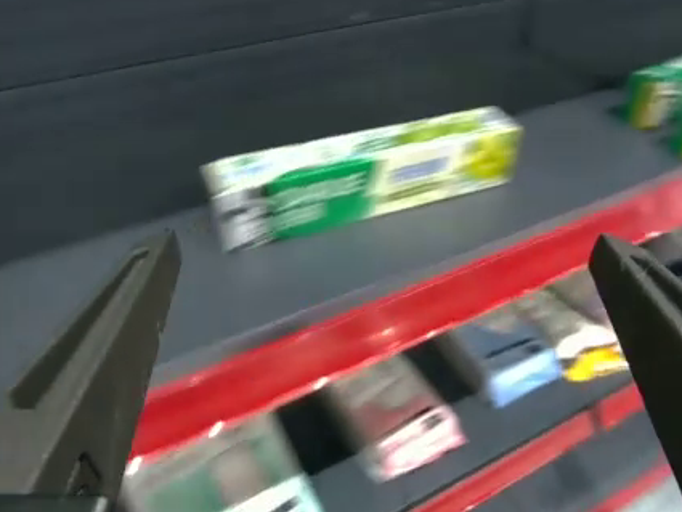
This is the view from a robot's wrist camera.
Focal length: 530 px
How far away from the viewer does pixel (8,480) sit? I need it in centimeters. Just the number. 6.7
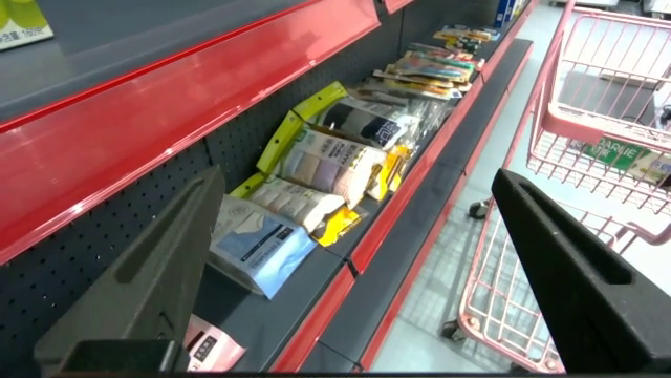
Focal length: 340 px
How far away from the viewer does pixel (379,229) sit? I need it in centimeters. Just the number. 65.0
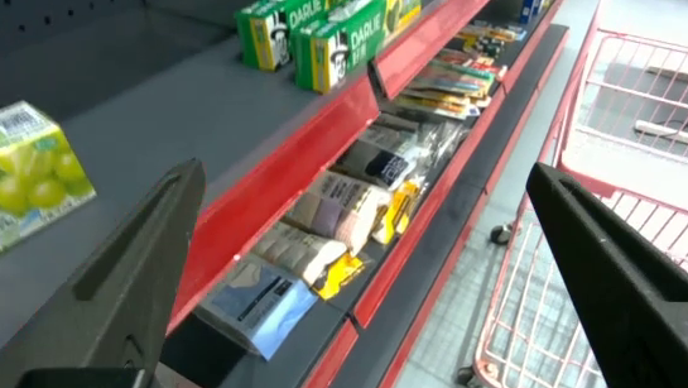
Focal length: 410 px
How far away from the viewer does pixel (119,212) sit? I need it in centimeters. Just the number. 22.8
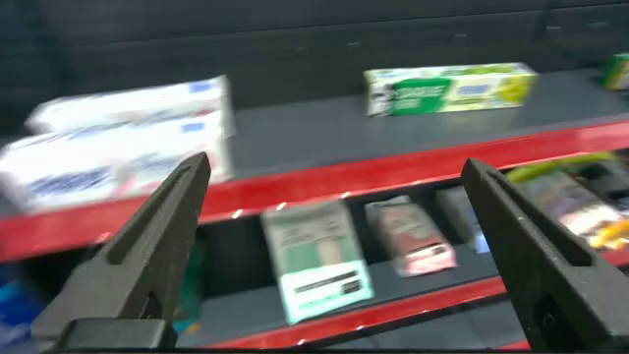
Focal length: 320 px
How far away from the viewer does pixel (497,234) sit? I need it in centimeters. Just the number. 10.4
